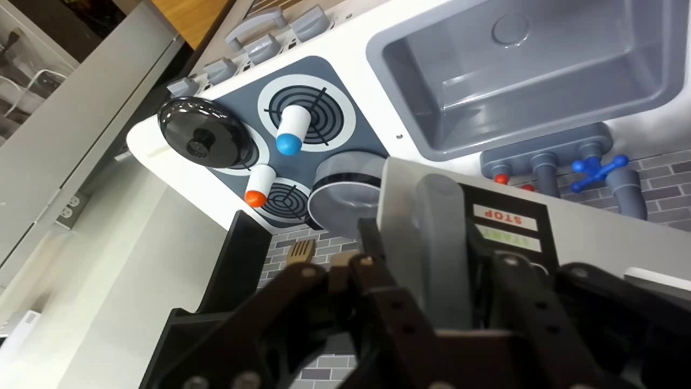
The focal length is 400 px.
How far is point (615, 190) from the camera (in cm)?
33.4
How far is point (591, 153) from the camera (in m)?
0.41
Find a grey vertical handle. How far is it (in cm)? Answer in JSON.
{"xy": [442, 243], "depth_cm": 15.3}
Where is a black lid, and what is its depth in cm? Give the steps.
Pixel: (197, 134)
Opposite edges: (158, 119), (256, 147)
Apparent size = √((256 - 158)² + (147 - 119)²) = 102 px
Actual size ≈ 12.6 cm
Distance from the camera = focal length · actual size / apparent size = 400 · 12.6 / 102 = 49.4 cm
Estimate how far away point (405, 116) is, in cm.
45.8
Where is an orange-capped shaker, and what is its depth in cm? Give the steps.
Pixel: (261, 183)
Opposite edges: (250, 206), (267, 164)
Apparent size = √((267 - 250)² + (206 - 164)²) = 45 px
Actual size ≈ 6.5 cm
Distance from the camera = focal length · actual size / apparent size = 400 · 6.5 / 45 = 57.8 cm
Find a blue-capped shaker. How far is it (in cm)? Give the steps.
Pixel: (294, 126)
Opposite edges: (278, 125), (306, 134)
Apparent size = √((306 - 278)² + (134 - 125)²) = 29 px
Actual size ≈ 3.3 cm
Distance from the camera = focal length · actual size / apparent size = 400 · 3.3 / 29 = 45.5 cm
